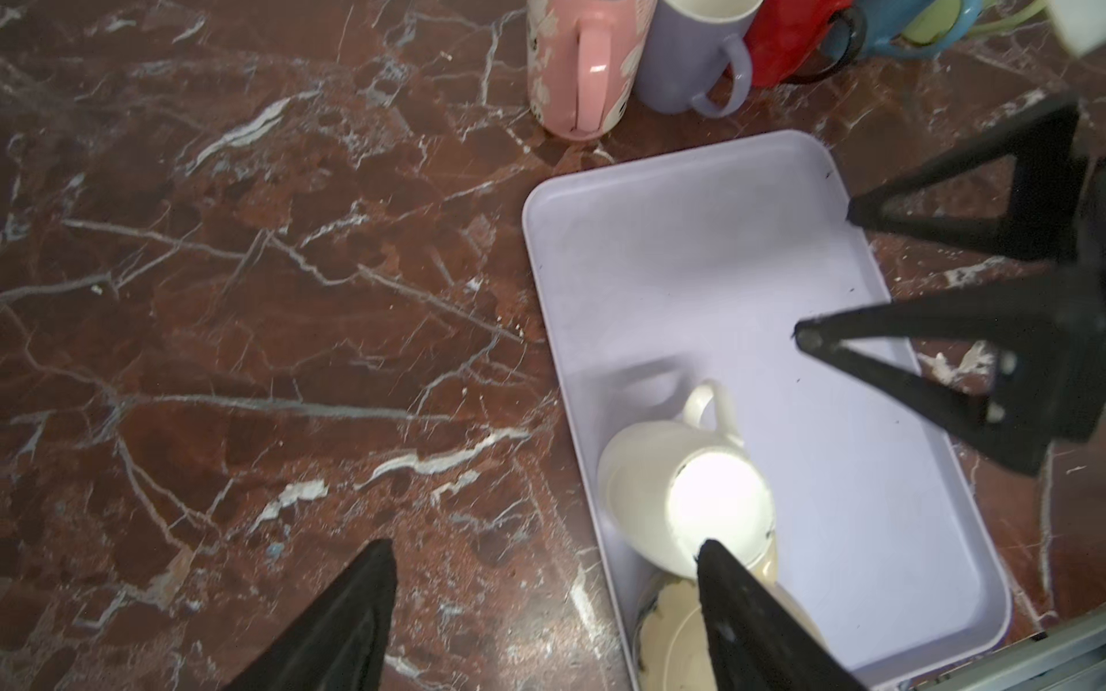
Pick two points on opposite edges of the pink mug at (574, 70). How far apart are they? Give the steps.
Actual size ≈ 7.9 cm
Edges: (527, 70), (636, 70)
Size in the image = 636 - 527 = 109 px
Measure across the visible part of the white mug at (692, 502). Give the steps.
Actual size ≈ 8.0 cm
Edges: (621, 533), (759, 473)
Size in the image = √((759 - 621)² + (533 - 473)²) = 150 px
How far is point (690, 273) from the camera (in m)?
0.314
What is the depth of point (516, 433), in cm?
28.5
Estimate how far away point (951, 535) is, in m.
0.284
